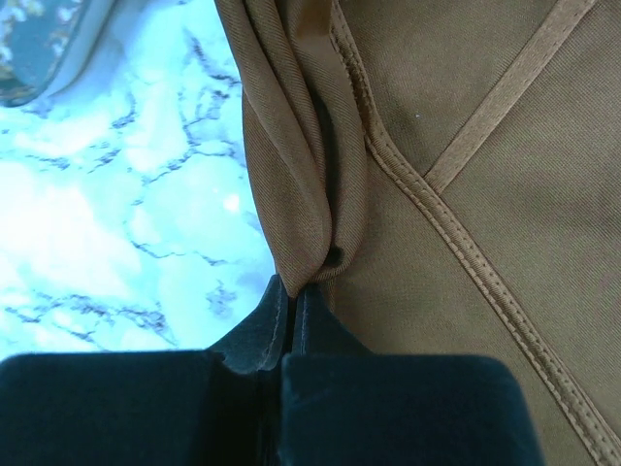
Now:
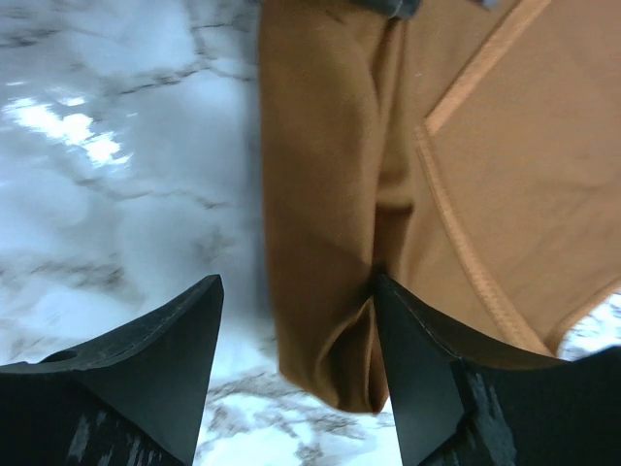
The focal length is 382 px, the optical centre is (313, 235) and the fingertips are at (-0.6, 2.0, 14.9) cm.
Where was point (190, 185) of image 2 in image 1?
[198, 246]
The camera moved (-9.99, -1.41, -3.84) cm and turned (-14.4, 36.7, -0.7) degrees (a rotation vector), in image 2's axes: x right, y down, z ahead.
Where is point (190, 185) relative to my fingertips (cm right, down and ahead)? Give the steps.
In image 1: (198, 246)
Lens distortion: small
With the camera's turn undone = (198, 246) rotated by (14.4, -36.7, 0.7) degrees = (-217, 115)
Parallax in x = -217 - 190 = -407 px
Pixels from centre = -217 - 313 = -530 px
Depth = (focal length × move right - pixels from centre × move ahead) / parallax = (382 × (-9.99) - (-530) × (-3.84)) / (-407) = (-3816.18 - 2035.2) / (-407) = -5851.38 / (-407) = 14.4 cm
Right of the camera = (x - centre x) × depth / focal length = (190 - 313) × 14.4 / 382 = -4.6 cm
Down from the camera = (y - centre y) × depth / focal length = (185 - 235) × 14.4 / 382 = -1.9 cm
From the fingertips = (right, down, depth) - fingertips = (-4.6, -1.9, 14.4) - (-0.6, 2.0, 14.9) = (-4.0, -3.9, -0.5) cm
Between the fingers? no
